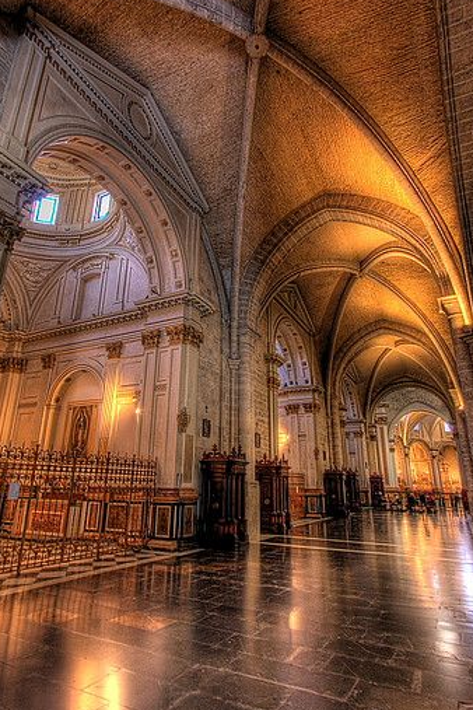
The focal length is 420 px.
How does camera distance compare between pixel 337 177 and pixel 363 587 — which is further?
pixel 337 177

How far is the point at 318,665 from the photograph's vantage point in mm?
3296

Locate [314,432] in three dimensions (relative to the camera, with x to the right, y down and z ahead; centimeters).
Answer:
(370, 364, 2015)

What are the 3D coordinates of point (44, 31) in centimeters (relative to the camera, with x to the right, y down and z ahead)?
(-365, -614, 755)

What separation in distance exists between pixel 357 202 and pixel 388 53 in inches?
188

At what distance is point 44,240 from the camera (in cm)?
1627

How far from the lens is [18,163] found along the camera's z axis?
6.40 meters

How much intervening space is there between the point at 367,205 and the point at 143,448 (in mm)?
10017

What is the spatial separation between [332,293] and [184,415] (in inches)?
477

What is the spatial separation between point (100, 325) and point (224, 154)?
6.83 meters

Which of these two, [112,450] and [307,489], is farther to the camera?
[307,489]

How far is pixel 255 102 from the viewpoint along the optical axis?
1080 cm

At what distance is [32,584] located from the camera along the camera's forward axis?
580cm

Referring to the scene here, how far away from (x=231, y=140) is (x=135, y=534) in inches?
417

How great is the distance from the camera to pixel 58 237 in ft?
53.4

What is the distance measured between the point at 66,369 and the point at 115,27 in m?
10.3

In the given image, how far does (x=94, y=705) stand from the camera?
2575 millimetres

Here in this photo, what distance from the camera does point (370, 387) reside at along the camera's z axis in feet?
101

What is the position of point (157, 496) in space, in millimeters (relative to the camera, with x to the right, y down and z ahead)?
(-1862, 3297, 9875)

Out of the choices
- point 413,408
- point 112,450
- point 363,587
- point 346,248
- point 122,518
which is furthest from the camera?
point 413,408

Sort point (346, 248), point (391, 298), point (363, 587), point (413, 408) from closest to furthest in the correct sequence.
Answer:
point (363, 587)
point (346, 248)
point (391, 298)
point (413, 408)

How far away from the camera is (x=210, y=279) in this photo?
12847mm

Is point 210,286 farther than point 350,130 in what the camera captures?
Yes
